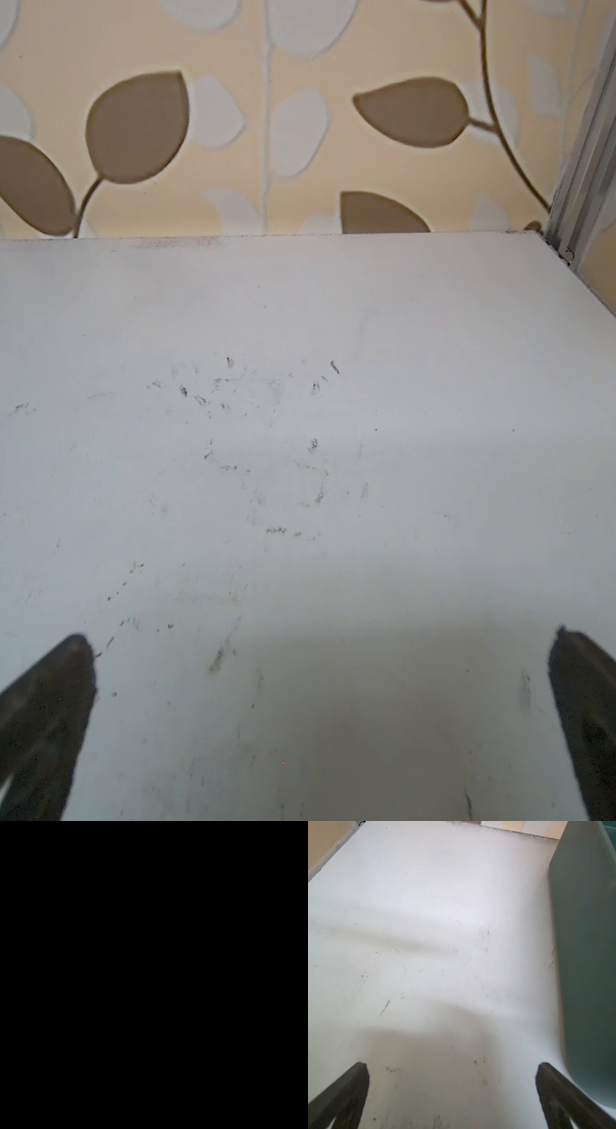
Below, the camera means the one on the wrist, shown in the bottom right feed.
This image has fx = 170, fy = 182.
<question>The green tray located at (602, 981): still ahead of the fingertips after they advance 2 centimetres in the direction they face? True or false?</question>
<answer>True</answer>
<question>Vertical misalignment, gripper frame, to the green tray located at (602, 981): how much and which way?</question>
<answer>3.5 centimetres up</answer>
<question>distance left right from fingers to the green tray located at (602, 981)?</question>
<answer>9.6 centimetres right</answer>
